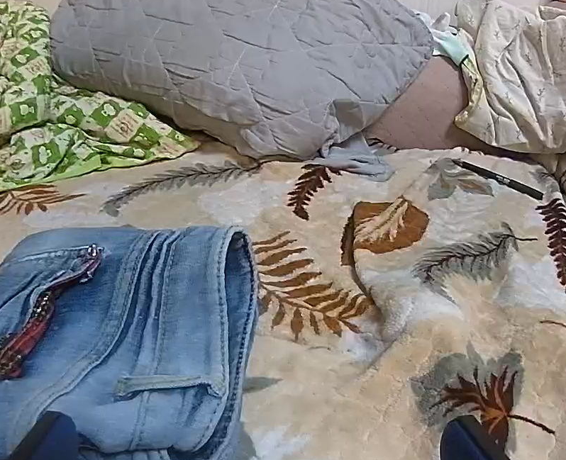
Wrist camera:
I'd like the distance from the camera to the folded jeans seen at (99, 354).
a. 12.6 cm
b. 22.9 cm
b

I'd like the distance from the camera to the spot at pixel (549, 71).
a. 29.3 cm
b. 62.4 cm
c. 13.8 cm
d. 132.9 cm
b

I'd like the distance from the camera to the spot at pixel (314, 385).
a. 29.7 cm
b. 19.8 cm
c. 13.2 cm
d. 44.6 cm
a

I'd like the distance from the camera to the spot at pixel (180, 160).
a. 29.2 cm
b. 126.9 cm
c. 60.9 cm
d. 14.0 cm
c

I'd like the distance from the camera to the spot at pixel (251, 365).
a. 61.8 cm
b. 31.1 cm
b

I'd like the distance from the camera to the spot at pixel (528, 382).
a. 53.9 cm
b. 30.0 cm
b

